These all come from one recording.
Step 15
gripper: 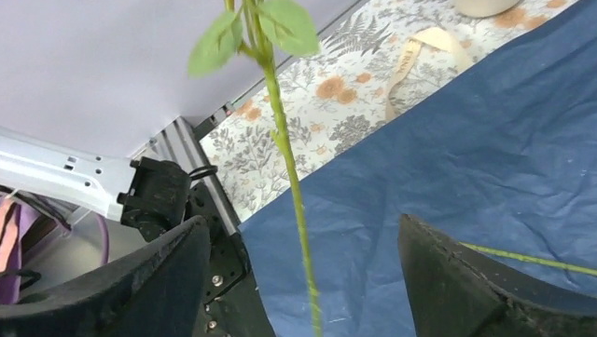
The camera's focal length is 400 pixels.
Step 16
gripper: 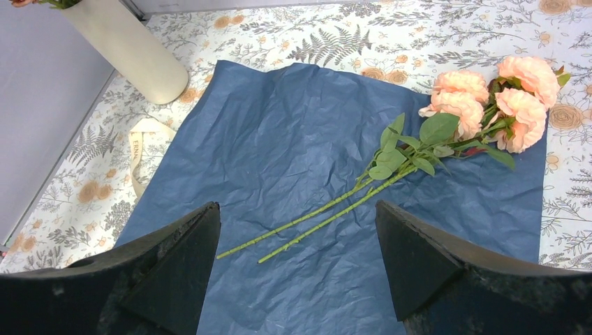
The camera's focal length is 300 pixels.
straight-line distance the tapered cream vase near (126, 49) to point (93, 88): 28.2 cm
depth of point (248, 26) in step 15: 16.5 cm
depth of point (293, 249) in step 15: 47.9 cm
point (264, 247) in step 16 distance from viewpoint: 42.2 cm
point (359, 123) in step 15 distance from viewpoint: 56.0 cm
